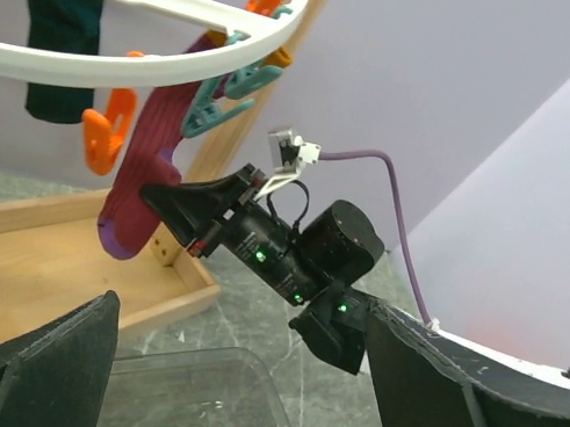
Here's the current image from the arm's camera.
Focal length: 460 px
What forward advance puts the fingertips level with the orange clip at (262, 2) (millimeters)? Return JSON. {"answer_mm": 273}
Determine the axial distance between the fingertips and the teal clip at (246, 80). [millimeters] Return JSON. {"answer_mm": 254}
